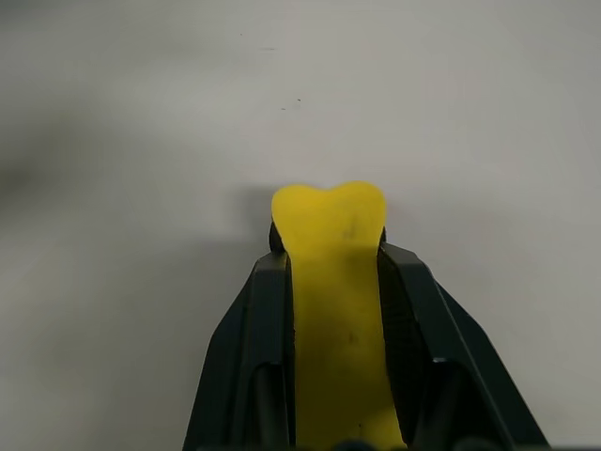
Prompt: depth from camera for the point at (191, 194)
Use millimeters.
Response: 116 millimeters.

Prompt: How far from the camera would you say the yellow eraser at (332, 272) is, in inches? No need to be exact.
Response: 4 inches.

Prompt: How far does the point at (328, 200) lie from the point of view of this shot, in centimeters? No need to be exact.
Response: 10 centimeters.

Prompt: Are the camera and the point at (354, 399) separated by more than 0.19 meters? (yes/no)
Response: No.

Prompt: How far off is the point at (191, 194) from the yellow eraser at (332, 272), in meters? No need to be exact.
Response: 0.05 meters.

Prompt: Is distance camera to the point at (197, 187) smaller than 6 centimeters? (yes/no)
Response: No.

